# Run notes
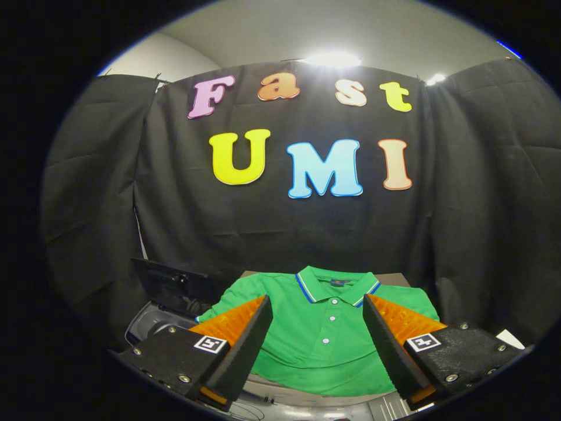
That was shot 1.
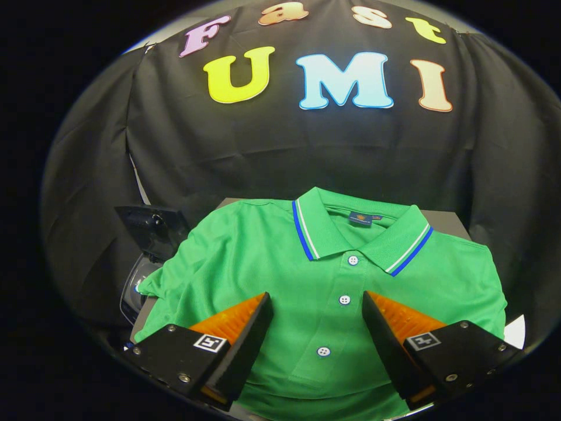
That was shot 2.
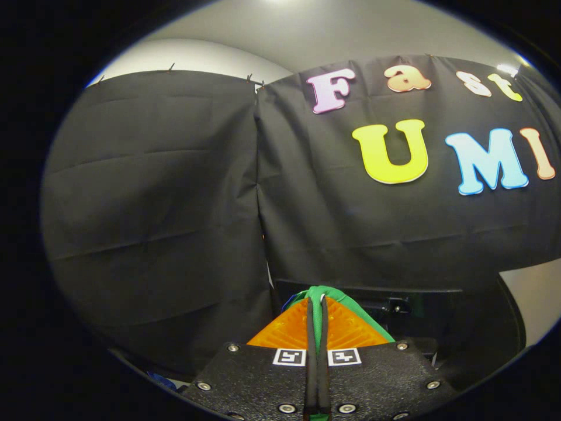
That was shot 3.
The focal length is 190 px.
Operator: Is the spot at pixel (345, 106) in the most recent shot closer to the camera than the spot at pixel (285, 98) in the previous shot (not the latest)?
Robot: No
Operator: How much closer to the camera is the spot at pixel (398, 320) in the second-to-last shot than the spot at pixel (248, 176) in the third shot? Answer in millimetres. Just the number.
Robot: 794
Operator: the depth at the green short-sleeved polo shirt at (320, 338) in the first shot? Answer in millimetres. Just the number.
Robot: 200
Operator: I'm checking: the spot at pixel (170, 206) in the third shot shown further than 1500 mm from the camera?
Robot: No
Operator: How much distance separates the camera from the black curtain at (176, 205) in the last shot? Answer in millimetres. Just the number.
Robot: 665
